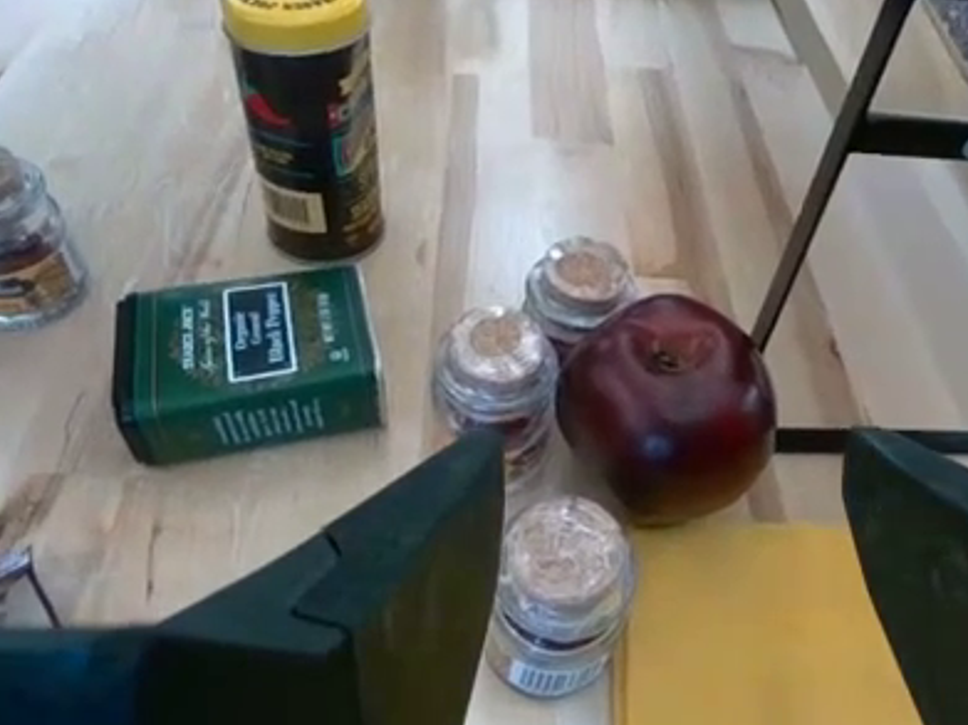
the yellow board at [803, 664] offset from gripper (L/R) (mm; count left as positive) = -52
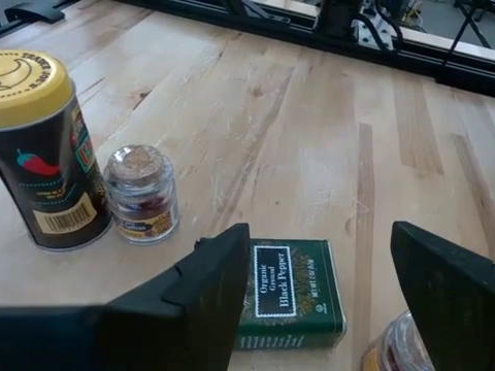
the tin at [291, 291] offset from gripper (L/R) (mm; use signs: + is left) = +10
